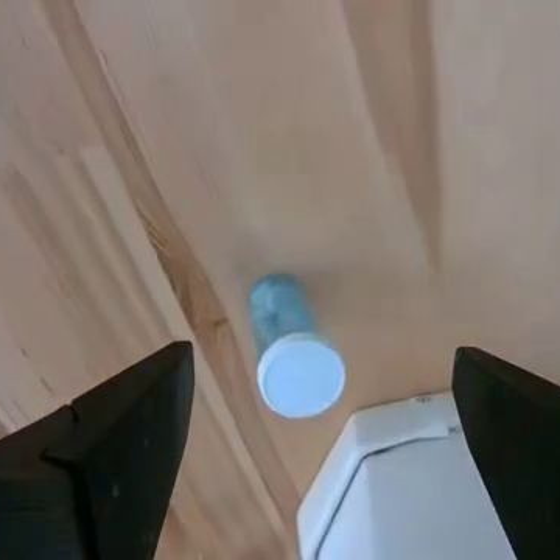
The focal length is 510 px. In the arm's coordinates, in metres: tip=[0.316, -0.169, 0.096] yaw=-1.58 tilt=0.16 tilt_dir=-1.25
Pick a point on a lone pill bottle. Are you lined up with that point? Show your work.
Lone pill bottle: pixel (290, 346)
Where the gripper would land: (273, 258)
Error right in the picture ≈ -0.002 m
Error up in the picture ≈ -0.013 m
Picture right, in the arm's axes = (cos(yaw), sin(yaw)) = (cos(-1.58), sin(-1.58)) = (-0.009, -1.000)
Picture up, in the arm's axes = (-sin(yaw), cos(yaw)) = (1.000, -0.009)
Move = error right · picture right + error up · picture up = -0.002 · (-0.009, -1.000) + (-0.013) · (1.000, -0.009) = (-0.013, 0.002) m
Goal = tip + move = (0.316, -0.169) + (-0.013, 0.002) = (0.303, -0.167) m
Distance to move = √((-0.013)² + 0.002²) = 0.013 m
Lined up (within 0.02 m)? 0.013 < 0.02, so yes
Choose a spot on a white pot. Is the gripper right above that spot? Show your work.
White pot: pixel (406, 483)
Where the gripper would land: (273, 258)
Error right in the picture ≈ 0.050 m
Error up in the picture ≈ -0.090 m
Picture right, in the arm's axes = (cos(yaw), sin(yaw)) = (cos(-1.58), sin(-1.58)) = (-0.009, -1.000)
Picture up, in the arm's axes = (-sin(yaw), cos(yaw)) = (1.000, -0.009)
Move = error right · picture right + error up · picture up = 0.050 · (-0.009, -1.000) + (-0.090) · (1.000, -0.009) = (-0.090, -0.049) m
Goal = tip + move = (0.316, -0.169) + (-0.090, -0.049) = (0.226, -0.218) m
Distance to move = √((-0.090)² + (-0.049)²) = 0.102 m
Lined up (within 0.02 m)? 0.102 ≥ 0.02, so no
